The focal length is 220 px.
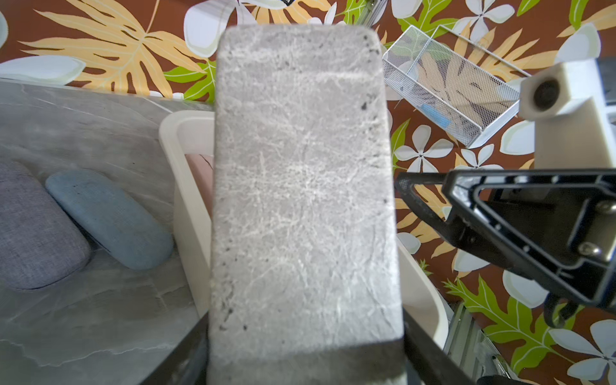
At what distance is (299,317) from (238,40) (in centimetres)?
9.2

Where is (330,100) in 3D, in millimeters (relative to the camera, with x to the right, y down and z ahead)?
(9, -30, 77)

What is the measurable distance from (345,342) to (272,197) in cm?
4.8

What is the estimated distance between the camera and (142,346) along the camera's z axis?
0.771 feet

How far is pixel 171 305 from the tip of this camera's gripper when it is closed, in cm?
25.6

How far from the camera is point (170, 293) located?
0.275 m

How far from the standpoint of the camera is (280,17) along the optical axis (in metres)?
0.517

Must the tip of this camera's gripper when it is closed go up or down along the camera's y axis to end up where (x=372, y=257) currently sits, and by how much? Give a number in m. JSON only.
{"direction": "up", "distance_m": 0.030}

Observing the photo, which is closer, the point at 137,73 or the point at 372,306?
the point at 372,306

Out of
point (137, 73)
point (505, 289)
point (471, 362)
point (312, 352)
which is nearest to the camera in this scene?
point (312, 352)

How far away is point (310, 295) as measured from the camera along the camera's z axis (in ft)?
0.225

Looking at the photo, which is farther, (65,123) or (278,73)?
(65,123)

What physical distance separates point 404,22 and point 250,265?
2.433ft

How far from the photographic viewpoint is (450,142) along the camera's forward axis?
1.802ft

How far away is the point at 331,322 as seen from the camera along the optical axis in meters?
0.068

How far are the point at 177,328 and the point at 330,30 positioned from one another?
321 millimetres

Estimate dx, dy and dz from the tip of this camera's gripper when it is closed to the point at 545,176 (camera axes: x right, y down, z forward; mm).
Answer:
(124, -57, 17)

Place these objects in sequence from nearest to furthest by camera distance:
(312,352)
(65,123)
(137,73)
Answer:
(312,352) → (65,123) → (137,73)

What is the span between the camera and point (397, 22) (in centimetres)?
59.9

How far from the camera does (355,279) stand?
70 mm

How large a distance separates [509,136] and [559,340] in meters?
0.422

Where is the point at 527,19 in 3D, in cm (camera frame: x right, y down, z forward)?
(43.4, -31.4, 42.3)

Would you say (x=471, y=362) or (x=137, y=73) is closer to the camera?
(x=137, y=73)

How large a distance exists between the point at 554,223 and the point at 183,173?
262 mm

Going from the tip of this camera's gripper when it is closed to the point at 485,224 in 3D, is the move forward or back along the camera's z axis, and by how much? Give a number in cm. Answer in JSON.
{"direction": "forward", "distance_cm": 2.0}

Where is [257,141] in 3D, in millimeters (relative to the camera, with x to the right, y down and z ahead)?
(-17, -16, 73)

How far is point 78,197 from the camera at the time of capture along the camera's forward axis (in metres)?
0.257
